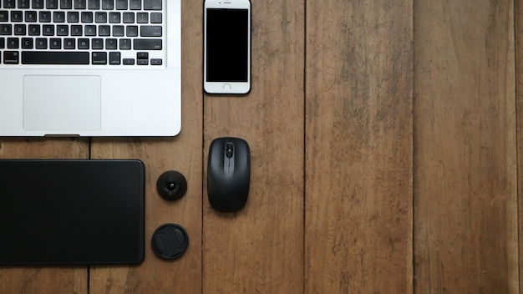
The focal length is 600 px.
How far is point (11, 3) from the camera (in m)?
0.825
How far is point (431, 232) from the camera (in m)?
0.874
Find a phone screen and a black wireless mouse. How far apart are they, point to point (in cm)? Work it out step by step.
Phone screen: at (227, 45), depth: about 84.5 cm
Black wireless mouse: at (228, 174), depth: about 80.7 cm
Offset in the image plane: about 18.0 cm
Depth offset = 84.5 - 80.7 = 3.8 cm
Total distance = sqrt(offset in the image plane^2 + depth offset^2) = sqrt(18.0^2 + 3.8^2) = 18.4 cm
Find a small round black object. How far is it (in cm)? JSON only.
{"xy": [170, 241], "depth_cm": 84.7}
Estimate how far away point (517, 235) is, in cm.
88.5
